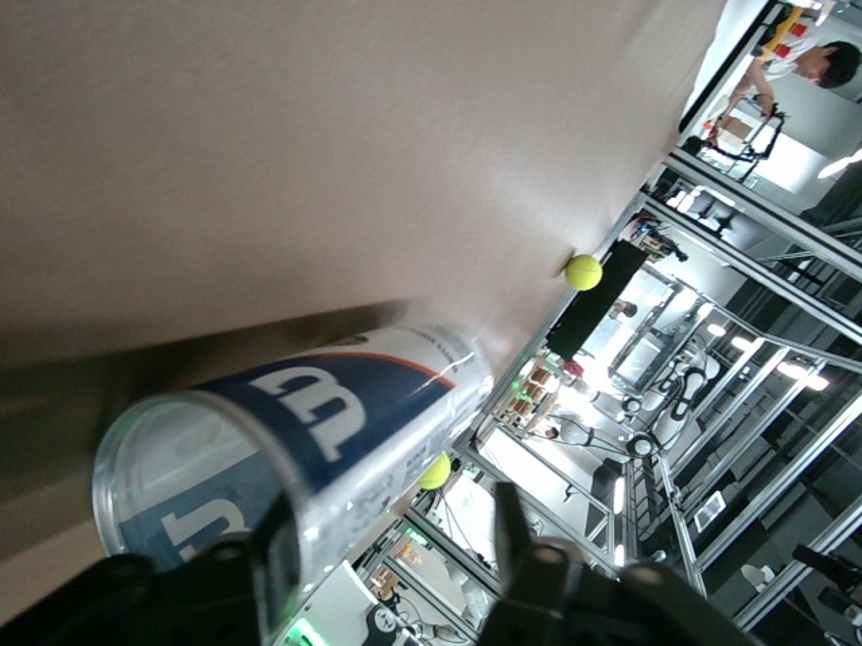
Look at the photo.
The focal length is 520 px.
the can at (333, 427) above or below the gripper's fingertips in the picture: Above.
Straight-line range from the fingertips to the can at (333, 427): 1.6 in.
